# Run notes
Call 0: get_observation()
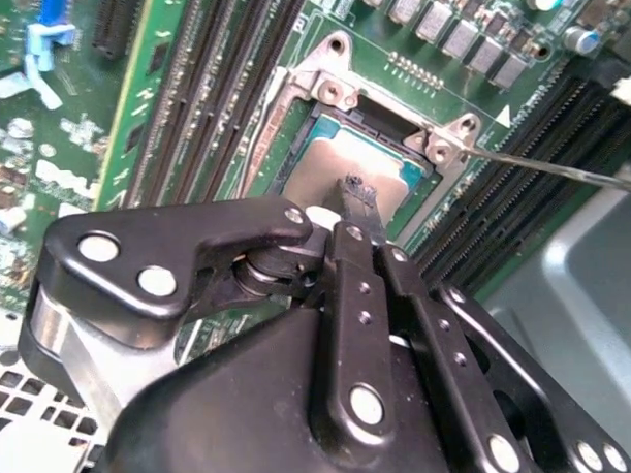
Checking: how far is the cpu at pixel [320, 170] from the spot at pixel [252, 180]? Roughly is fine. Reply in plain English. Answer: It's about 3cm.
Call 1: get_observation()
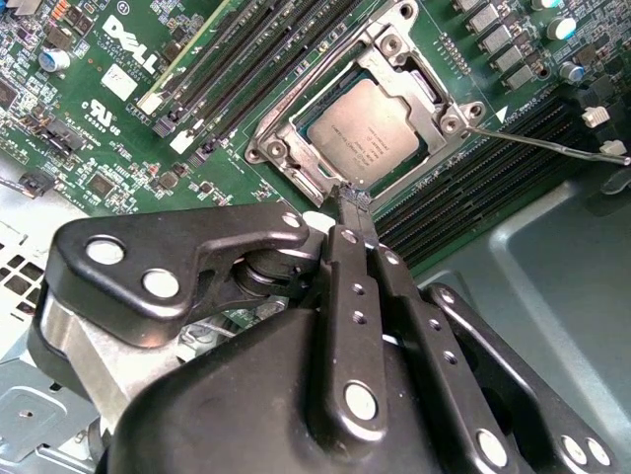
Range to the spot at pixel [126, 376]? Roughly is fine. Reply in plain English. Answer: 6cm, roughly.
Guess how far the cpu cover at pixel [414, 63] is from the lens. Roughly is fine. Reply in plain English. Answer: Looks like 17cm.
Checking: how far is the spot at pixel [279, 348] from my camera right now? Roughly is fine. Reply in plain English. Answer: Close to 8cm.
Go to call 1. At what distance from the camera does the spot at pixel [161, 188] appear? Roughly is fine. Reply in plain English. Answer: About 21cm.
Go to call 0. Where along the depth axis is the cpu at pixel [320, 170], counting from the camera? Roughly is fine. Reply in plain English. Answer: Close to 15cm.
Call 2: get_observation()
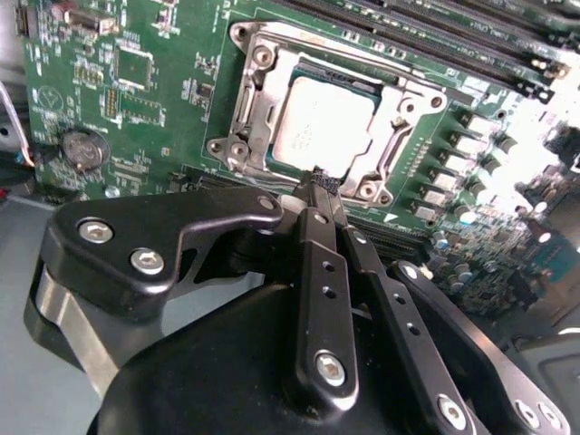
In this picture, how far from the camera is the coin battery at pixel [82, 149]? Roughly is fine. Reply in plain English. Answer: Approximately 18cm.
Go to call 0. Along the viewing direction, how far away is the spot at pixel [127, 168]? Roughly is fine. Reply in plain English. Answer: The camera is 15cm from the spot at pixel [127, 168].
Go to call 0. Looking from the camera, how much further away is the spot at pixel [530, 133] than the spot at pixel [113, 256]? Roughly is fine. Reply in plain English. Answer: Approximately 8cm.
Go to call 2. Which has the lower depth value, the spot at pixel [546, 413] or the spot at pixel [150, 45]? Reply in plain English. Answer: The spot at pixel [546, 413] sits closer.
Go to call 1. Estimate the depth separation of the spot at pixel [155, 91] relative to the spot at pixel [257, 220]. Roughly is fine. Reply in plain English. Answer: That's about 5cm.
